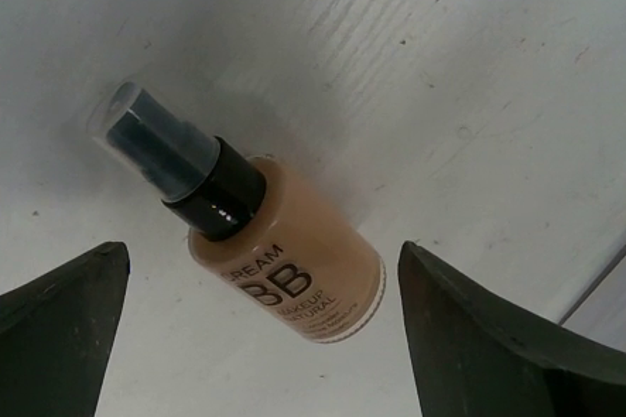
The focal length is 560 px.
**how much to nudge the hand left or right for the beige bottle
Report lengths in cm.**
Right by 0.1cm.

